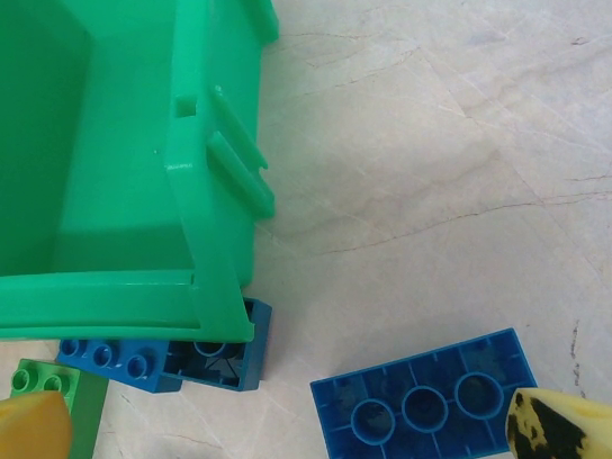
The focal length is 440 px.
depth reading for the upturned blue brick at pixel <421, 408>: 13.4 cm
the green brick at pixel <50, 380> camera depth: 16.6 cm
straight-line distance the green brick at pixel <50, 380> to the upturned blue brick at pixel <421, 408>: 14.0 cm
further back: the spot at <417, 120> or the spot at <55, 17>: The spot at <55, 17>
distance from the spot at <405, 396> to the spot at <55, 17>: 23.6 cm
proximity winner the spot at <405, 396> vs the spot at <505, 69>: The spot at <405, 396>
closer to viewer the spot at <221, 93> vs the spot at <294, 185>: The spot at <221, 93>
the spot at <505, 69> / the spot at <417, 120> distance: 4.0 cm
